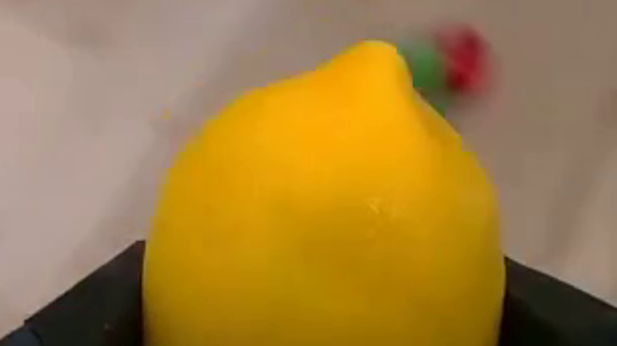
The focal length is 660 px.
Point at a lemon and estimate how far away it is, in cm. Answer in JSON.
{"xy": [326, 260], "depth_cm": 7.0}
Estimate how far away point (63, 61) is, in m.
0.272
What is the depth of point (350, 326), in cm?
7.0
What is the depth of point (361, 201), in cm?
7.0
